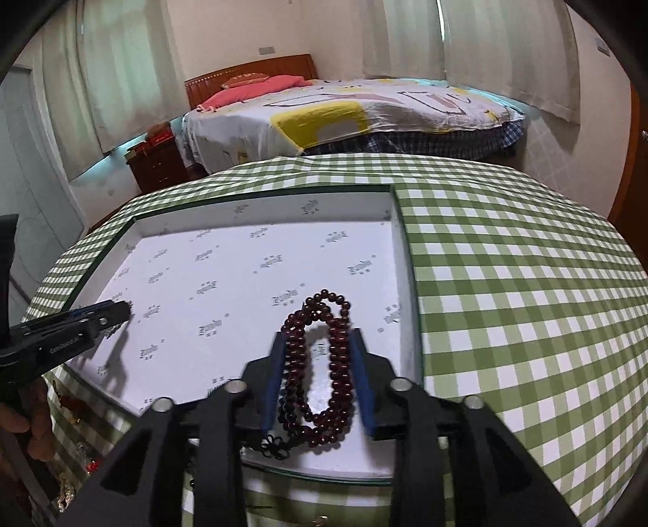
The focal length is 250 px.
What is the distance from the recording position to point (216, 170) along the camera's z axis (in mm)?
1059

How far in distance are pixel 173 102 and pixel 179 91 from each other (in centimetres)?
12.0

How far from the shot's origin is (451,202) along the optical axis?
0.763ft

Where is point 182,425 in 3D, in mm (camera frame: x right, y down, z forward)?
(-44, 48, 62)

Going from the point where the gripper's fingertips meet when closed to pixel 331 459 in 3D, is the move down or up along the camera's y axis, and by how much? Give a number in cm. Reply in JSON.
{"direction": "down", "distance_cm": 5.4}

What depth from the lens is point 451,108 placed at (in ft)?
2.150

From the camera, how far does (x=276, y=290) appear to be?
0.182m

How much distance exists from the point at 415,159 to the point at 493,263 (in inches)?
11.35

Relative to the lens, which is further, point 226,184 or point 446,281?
point 226,184

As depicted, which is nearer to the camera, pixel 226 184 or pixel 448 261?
pixel 448 261

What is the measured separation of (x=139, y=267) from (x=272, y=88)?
2.044 metres

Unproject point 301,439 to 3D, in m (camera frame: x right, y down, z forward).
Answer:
(-0.007, 0.078, 0.102)

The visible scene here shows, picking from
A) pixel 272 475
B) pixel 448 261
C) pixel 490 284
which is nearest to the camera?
pixel 272 475

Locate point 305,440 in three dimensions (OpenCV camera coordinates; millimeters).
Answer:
(-5, 79, 102)

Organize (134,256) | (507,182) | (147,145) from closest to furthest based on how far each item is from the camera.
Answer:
1. (134,256)
2. (507,182)
3. (147,145)

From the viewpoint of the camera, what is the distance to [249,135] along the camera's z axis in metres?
0.501

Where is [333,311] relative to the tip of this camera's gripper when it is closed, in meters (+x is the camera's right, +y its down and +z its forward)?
(0.010, -0.015, 0.030)

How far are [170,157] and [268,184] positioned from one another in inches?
77.85

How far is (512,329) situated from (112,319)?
308mm

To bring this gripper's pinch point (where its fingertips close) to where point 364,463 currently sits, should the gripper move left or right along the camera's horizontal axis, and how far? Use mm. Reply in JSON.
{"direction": "right", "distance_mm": 23}

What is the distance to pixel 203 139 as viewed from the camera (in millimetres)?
1036

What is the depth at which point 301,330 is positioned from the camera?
5.42 inches

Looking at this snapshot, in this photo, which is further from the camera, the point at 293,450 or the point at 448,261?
the point at 448,261

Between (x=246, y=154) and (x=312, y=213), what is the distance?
0.469 metres

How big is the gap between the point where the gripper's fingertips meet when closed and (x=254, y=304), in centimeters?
6.8

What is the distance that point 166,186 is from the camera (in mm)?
1761

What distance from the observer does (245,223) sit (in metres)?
0.251
